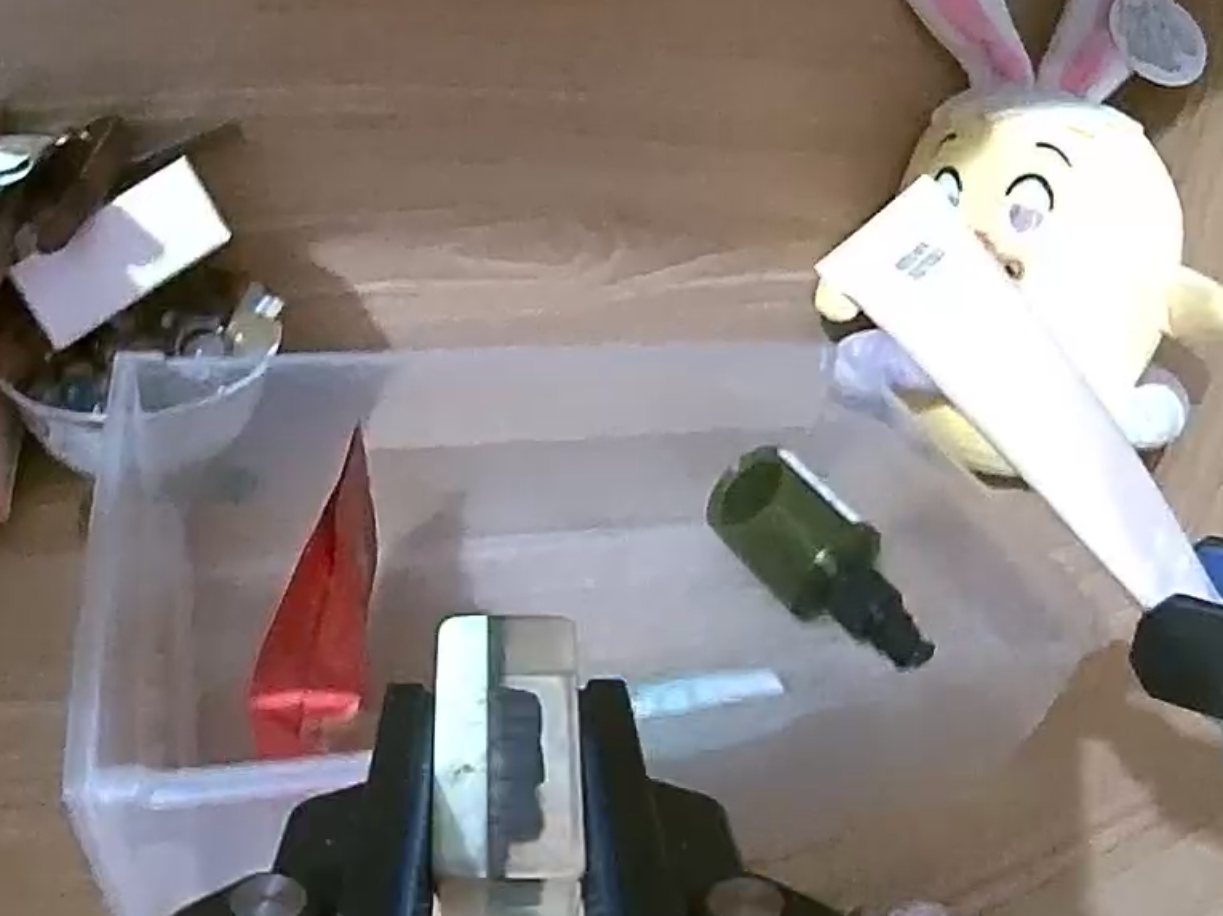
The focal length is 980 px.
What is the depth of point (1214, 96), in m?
0.355
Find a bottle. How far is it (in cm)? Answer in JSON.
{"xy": [809, 547], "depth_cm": 31.3}
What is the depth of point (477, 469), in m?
0.338
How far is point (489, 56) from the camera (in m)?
0.380
